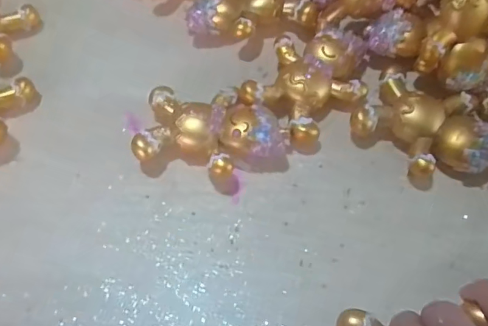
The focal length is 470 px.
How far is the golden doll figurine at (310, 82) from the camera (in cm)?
38.7
